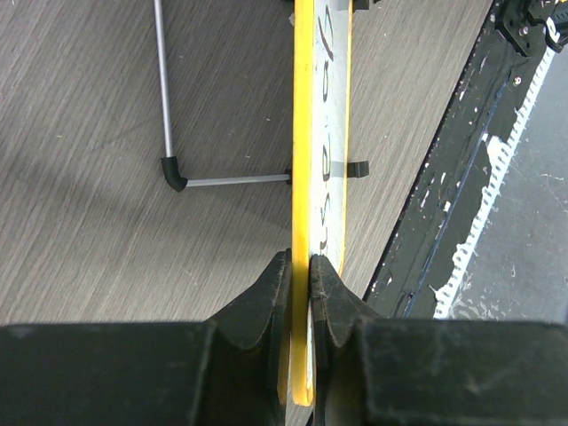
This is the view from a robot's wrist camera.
I'm trying to tell which is farther from the camera, pixel (17, 303) or pixel (493, 274). -> Pixel (493, 274).
I'm trying to tell which is farther from the camera, pixel (13, 74) or pixel (505, 98). -> Pixel (505, 98).
I'm trying to tell which is farther from the camera, pixel (37, 114) or pixel (243, 224). -> Pixel (243, 224).
